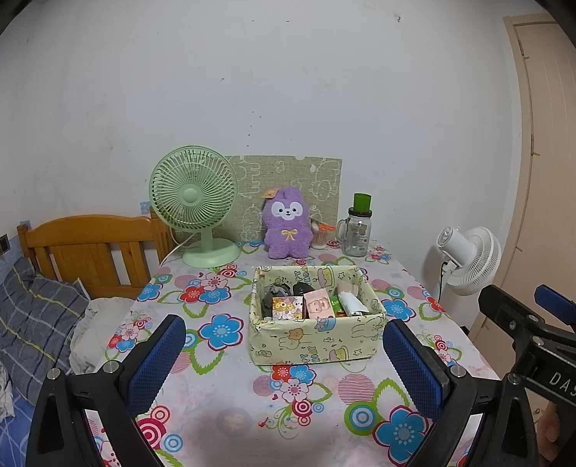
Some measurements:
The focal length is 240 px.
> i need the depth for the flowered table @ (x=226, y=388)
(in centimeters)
27.9 centimeters.
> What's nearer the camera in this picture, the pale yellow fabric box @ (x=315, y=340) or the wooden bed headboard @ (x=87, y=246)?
The pale yellow fabric box.
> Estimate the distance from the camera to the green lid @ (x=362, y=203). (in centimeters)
65.8 centimeters.
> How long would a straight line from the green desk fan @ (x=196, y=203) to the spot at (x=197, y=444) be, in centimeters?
46.9 centimeters.
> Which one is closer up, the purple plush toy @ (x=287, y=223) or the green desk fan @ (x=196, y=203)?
The green desk fan.
